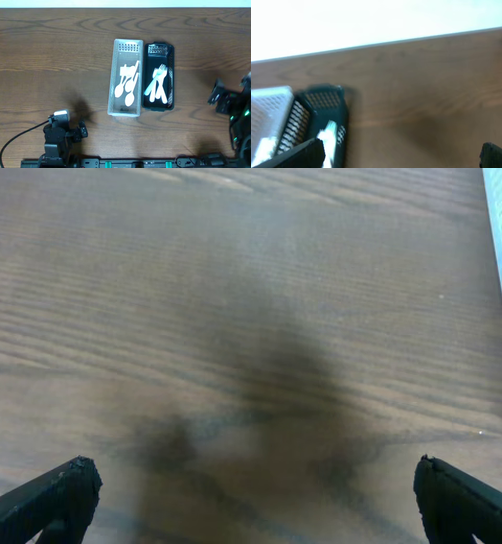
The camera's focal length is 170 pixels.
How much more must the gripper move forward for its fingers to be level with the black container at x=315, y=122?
approx. 29.9cm
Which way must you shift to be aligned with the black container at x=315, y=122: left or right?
left
